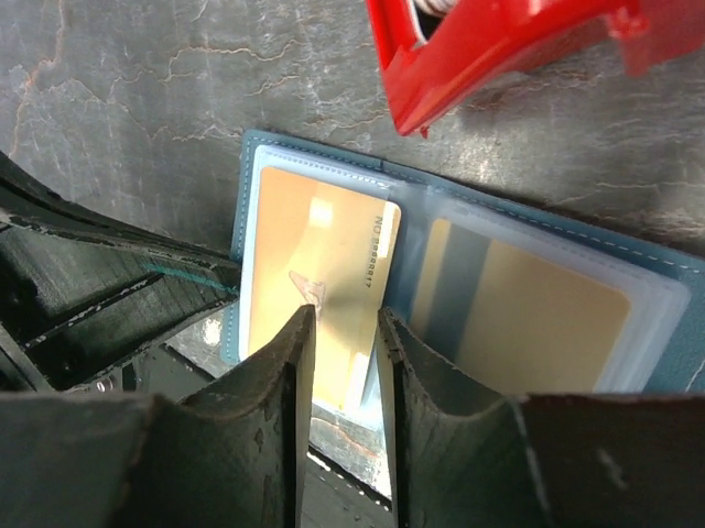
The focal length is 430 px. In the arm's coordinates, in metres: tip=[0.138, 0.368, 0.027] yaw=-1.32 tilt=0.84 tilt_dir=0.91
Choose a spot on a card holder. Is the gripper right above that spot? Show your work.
Card holder: pixel (644, 283)
Spot straight below the gripper: (353, 311)
Offset right in the image: about 0.084 m
Offset up in the image: about 0.022 m
Image right, in the arm's axes = (cos(yaw), sin(yaw)) = (cos(-1.32), sin(-1.32)) = (0.248, -0.969)
Image up, in the arm's axes = (-sin(yaw), cos(yaw)) = (0.969, 0.248)
Move = offset right * image right + offset up * image up = 0.084 * (0.248, -0.969) + 0.022 * (0.969, 0.248) = (0.042, -0.076) m
Target = tip + move = (0.138, 0.368) + (0.042, -0.076) = (0.180, 0.292) m
Distance to move = sqrt(0.042^2 + (-0.076)^2) = 0.087 m
Lined up (within 0.02 m)? 0.087 >= 0.02, so no
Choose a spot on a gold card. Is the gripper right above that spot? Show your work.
Gold card: pixel (326, 237)
Spot straight below the gripper: (353, 311)
Offset right in the image: about -0.010 m
Offset up in the image: about 0.026 m
Image right, in the arm's axes = (cos(yaw), sin(yaw)) = (cos(-1.32), sin(-1.32)) = (0.248, -0.969)
Image up, in the arm's axes = (-sin(yaw), cos(yaw)) = (0.969, 0.248)
Move = offset right * image right + offset up * image up = -0.010 * (0.248, -0.969) + 0.026 * (0.969, 0.248) = (0.023, 0.016) m
Target = tip + move = (0.138, 0.368) + (0.023, 0.016) = (0.161, 0.384) m
Distance to move = sqrt(0.023^2 + 0.016^2) = 0.028 m
Lined up (within 0.02 m)? 0.028 >= 0.02, so no
